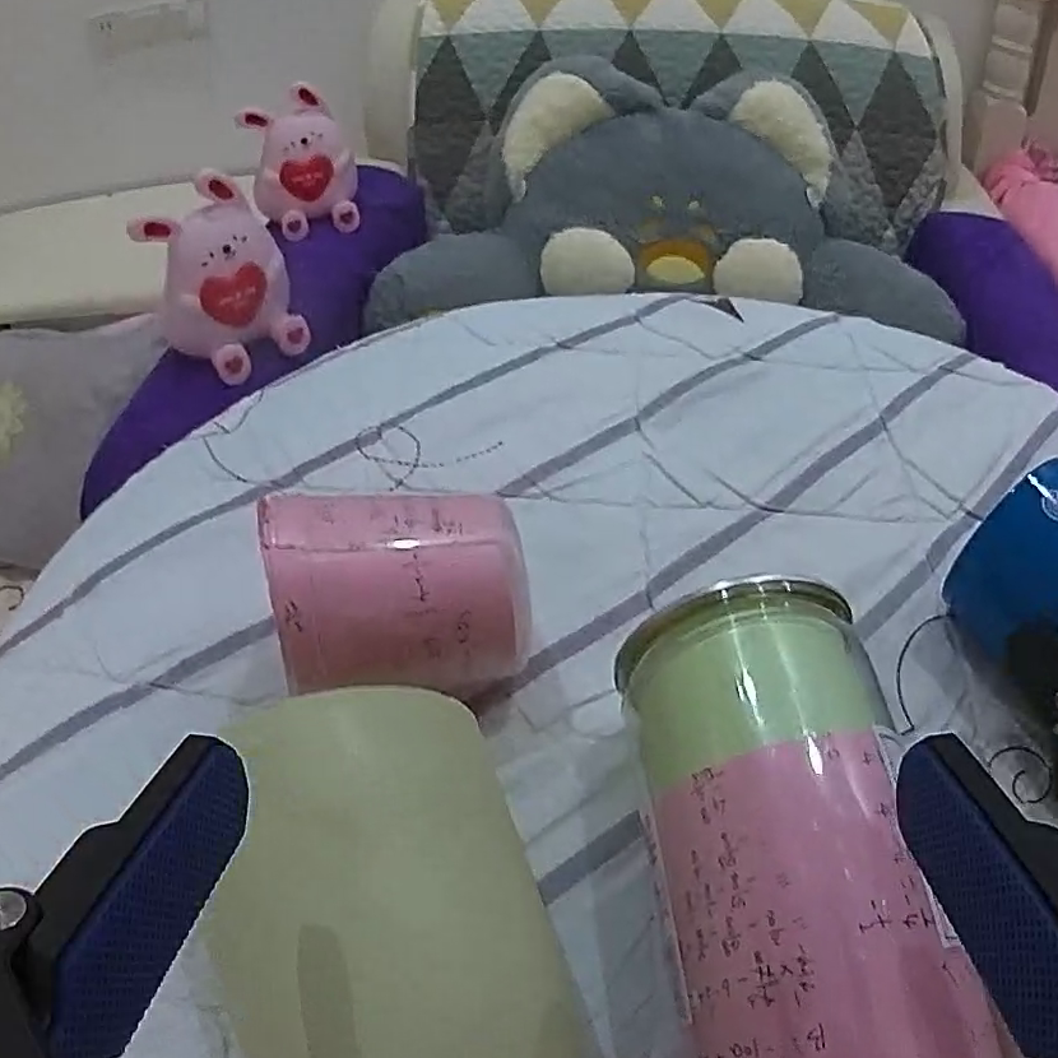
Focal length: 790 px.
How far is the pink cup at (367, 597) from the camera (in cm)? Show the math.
Real size: about 6.9 cm
Opposite edges: (269, 597), (529, 597)
Size in pixels = 529 - 269 = 260 px
Depth = focal length * real size / size in pixels = 790 * 6.9 / 260 = 21.0 cm
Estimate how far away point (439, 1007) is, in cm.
12.1
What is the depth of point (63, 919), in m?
0.063
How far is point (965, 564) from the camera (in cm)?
22.9
